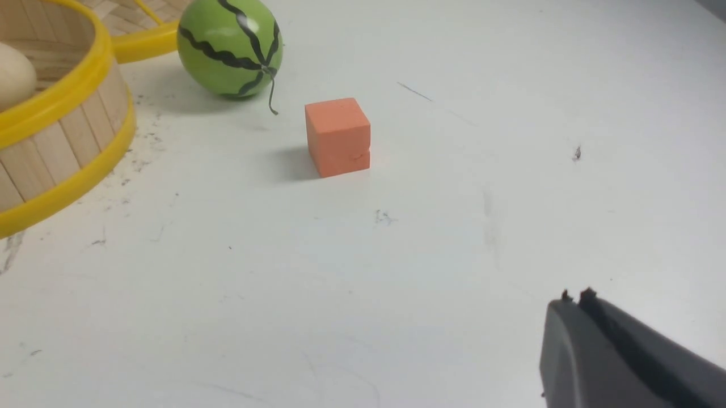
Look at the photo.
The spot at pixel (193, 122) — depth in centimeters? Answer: Approximately 38.3 cm.
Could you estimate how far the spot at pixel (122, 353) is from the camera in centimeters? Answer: Approximately 23.9 cm.
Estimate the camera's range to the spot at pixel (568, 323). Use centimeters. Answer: Approximately 9.7 cm.
